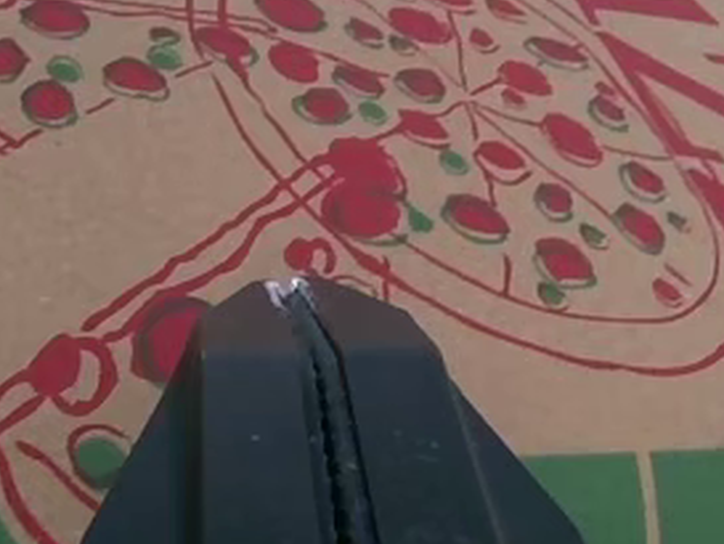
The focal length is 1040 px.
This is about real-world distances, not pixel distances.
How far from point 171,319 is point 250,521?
4.6 cm

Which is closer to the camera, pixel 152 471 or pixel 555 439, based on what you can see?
pixel 152 471

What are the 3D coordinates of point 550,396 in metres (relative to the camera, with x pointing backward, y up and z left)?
(-0.123, -0.014, -0.021)

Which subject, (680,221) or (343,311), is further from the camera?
(680,221)

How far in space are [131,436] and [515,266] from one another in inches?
2.31

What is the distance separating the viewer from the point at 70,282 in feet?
0.345

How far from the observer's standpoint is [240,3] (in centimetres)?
15.2

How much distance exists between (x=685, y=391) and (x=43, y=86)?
8.6 centimetres

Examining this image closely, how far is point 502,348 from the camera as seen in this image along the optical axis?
125 millimetres

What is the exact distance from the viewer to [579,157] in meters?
0.158

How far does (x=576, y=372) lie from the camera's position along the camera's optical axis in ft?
0.417

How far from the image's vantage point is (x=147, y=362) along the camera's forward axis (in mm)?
102

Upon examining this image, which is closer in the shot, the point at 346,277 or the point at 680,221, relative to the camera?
the point at 346,277

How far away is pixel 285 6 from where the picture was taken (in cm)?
15.5

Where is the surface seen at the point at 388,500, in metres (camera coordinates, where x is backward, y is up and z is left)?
(-0.066, -0.014, -0.001)

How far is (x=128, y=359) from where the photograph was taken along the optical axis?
102 millimetres

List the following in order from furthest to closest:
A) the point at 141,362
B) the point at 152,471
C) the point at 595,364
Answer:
the point at 595,364 → the point at 141,362 → the point at 152,471

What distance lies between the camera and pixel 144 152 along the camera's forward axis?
0.408 feet

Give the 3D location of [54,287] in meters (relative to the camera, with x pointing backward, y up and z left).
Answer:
(-0.104, -0.002, 0.031)

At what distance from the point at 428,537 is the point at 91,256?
0.057 m

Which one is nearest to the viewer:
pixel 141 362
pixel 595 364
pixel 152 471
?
pixel 152 471

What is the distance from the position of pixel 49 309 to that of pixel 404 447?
4.7cm
